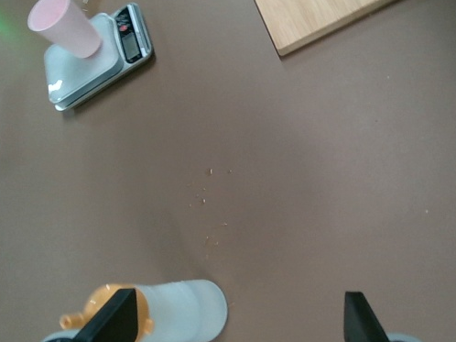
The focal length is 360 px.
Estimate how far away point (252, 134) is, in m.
0.482
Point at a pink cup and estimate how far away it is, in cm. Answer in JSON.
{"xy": [56, 18], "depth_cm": 54.0}
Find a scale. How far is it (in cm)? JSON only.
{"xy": [76, 78], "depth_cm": 59.5}
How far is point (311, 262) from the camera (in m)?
0.399
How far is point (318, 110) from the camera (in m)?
0.460
